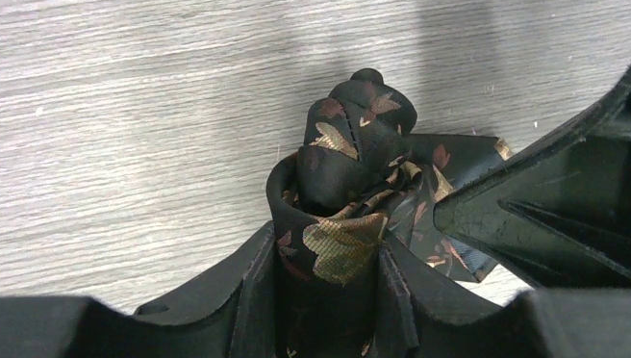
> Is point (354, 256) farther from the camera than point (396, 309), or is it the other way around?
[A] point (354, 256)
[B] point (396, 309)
A
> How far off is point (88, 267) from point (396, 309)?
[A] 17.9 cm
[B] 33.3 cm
A
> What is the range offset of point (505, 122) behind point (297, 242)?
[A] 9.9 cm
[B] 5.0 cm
A
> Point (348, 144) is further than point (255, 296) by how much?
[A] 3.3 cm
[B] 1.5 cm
A
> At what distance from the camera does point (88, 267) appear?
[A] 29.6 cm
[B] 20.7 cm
B
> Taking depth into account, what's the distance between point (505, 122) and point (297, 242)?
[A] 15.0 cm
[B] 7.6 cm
A
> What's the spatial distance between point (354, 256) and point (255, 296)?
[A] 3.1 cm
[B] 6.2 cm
A
